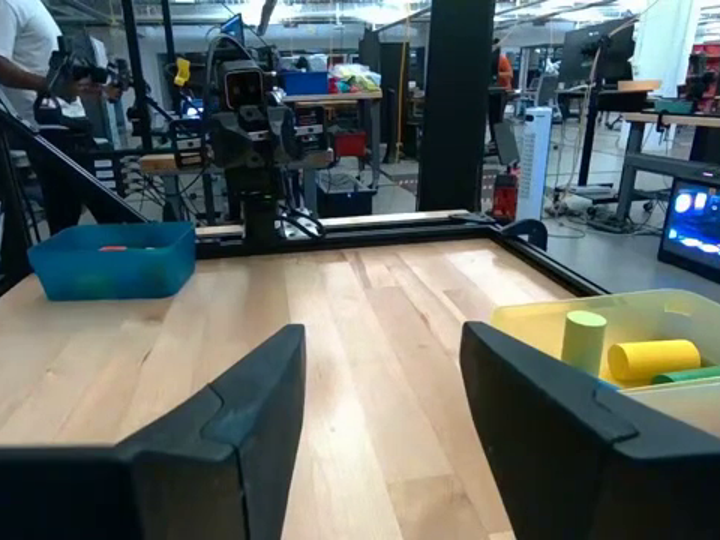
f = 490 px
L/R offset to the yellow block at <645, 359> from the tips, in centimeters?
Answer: 24.4 cm to the right
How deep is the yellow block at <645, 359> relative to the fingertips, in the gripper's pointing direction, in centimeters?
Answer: 25.3 cm
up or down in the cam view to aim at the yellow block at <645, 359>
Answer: Down
